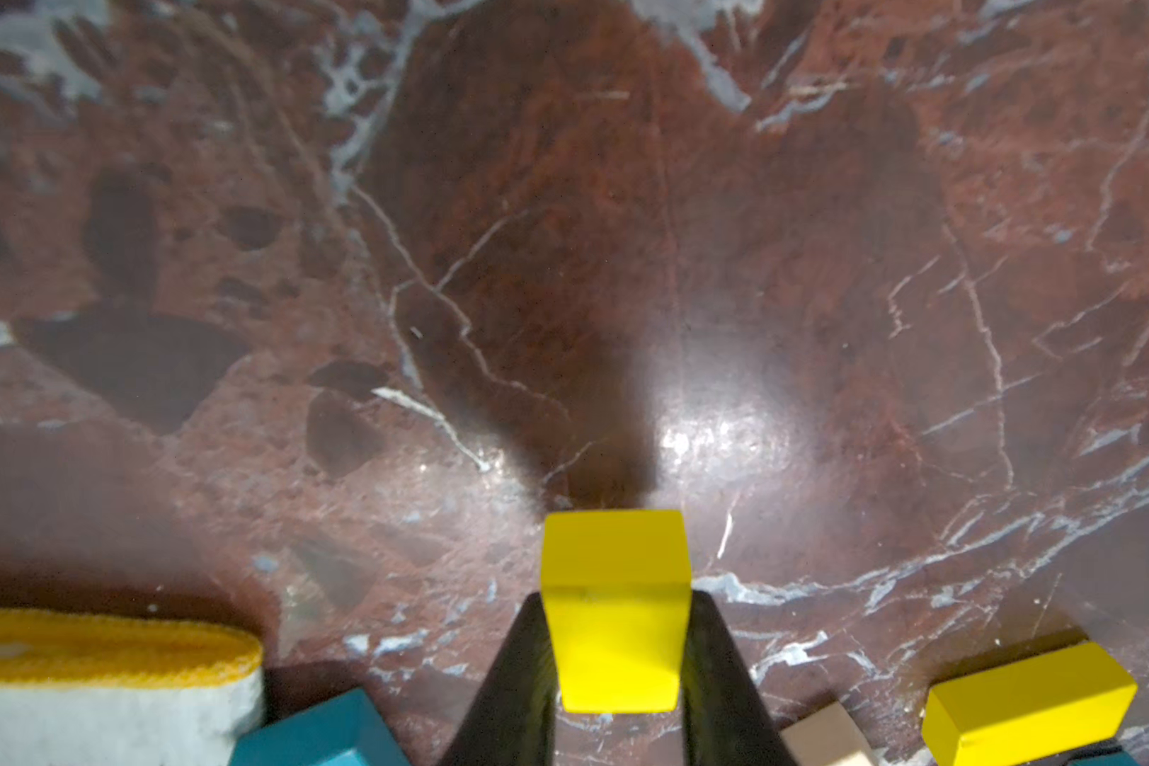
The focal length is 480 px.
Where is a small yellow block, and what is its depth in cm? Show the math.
Position in the image: (616, 556)
Opposite edges: (545, 612), (689, 612)
Apparent size = 689 - 545 = 144 px
True size ≈ 2.5 cm
Distance = focal length × true size / apparent size = 480 × 2.5 / 144 = 8.3 cm
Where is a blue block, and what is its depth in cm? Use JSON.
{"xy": [333, 740], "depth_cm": 11.3}
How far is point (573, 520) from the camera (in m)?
0.09
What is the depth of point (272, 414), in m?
0.09
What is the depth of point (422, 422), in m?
0.09
